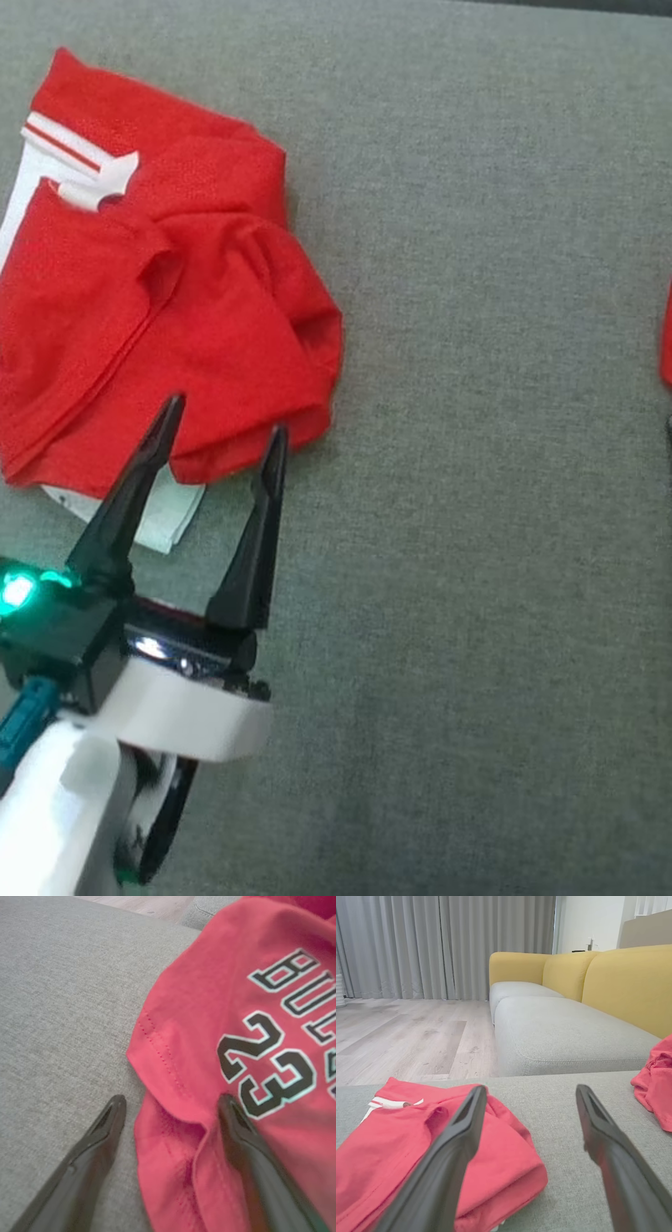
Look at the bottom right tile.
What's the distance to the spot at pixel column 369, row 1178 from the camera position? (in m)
0.19
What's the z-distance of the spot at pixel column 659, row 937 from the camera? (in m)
1.23
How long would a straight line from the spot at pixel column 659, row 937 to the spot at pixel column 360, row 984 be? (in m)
3.62
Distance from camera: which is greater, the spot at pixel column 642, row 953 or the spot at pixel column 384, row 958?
spot at pixel column 384, row 958
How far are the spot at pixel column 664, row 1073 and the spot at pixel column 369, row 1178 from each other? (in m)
0.34
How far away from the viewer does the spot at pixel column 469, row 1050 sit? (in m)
1.58
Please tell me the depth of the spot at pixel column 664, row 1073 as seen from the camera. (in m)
0.28
